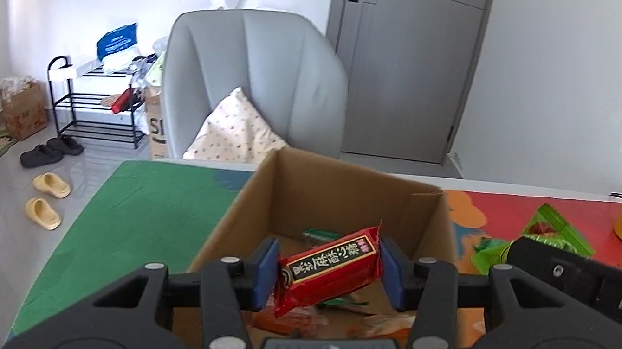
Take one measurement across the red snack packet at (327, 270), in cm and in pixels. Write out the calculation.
Real size ≈ 2.2 cm
Edges: (318, 246), (337, 297)
Apparent size = √((337 − 318)² + (297 − 246)²) = 54 px
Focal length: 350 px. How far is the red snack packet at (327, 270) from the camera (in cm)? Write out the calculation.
Depth = focal length × real size / apparent size = 350 × 2.2 / 54 = 14.3 cm
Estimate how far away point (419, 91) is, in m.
1.87
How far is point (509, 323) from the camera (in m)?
0.06
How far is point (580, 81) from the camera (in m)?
0.97
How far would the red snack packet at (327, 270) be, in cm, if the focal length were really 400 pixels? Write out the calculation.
Depth = focal length × real size / apparent size = 400 × 2.2 / 54 = 16.3 cm
